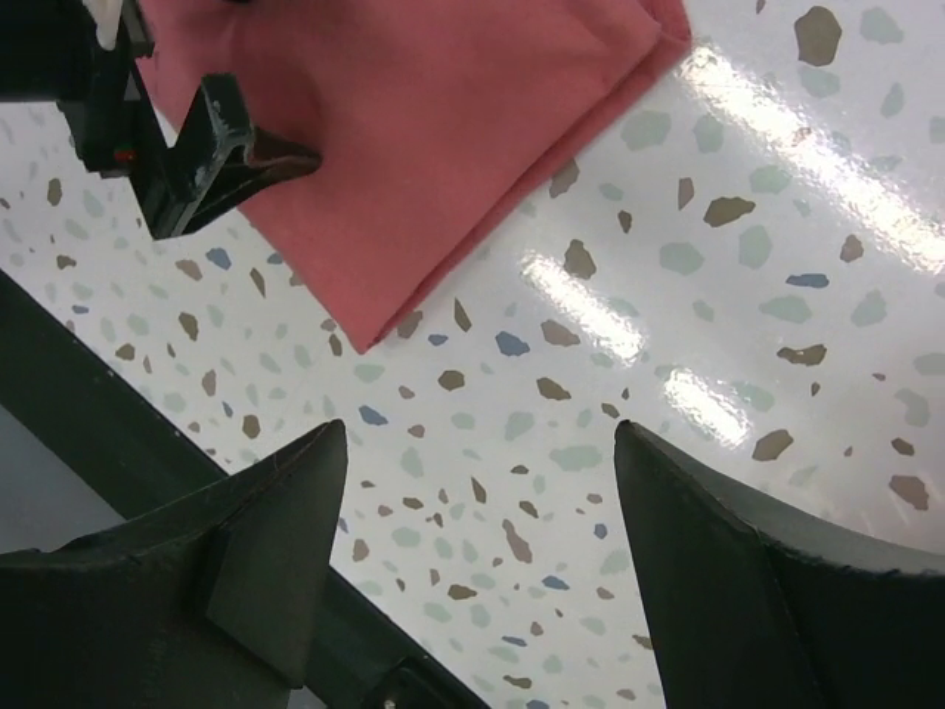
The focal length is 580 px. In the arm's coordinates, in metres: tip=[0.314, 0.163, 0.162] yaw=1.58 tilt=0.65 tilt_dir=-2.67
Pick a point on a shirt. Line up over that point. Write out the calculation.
Shirt: pixel (443, 133)
Where the gripper would land: (582, 310)
Gap right in the picture: about -0.065 m
Gap up in the picture: about 0.083 m
Picture right, in the arm's axes = (cos(yaw), sin(yaw)) = (cos(1.58), sin(1.58)) = (-0.009, 1.000)
Picture up, in the arm's axes = (-sin(yaw), cos(yaw)) = (-1.000, -0.009)
Move = gap right * picture right + gap up * picture up = -0.065 * (-0.009, 1.000) + 0.083 * (-1.000, -0.009) = (-0.082, -0.066) m
New position = tip + move = (0.314, 0.163) + (-0.082, -0.066) = (0.232, 0.097) m
Length of the move = sqrt((-0.082)^2 + (-0.066)^2) = 0.105 m
Lined up before moving (within 0.02 m)? 0.105 >= 0.02, so no
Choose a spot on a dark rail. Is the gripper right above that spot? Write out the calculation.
Dark rail: pixel (89, 399)
Where the gripper would land: (582, 310)
Gap right in the picture: about -0.368 m
Gap up in the picture: about -0.094 m
Picture right, in the arm's axes = (cos(yaw), sin(yaw)) = (cos(1.58), sin(1.58)) = (-0.009, 1.000)
Picture up, in the arm's axes = (-sin(yaw), cos(yaw)) = (-1.000, -0.009)
Move = gap right * picture right + gap up * picture up = -0.368 * (-0.009, 1.000) + (-0.094) * (-1.000, -0.009) = (0.097, -0.367) m
New position = tip + move = (0.314, 0.163) + (0.097, -0.367) = (0.411, -0.204) m
Length of the move = sqrt(0.097^2 + (-0.367)^2) = 0.380 m
Lined up (within 0.02 m)? 0.380 >= 0.02, so no
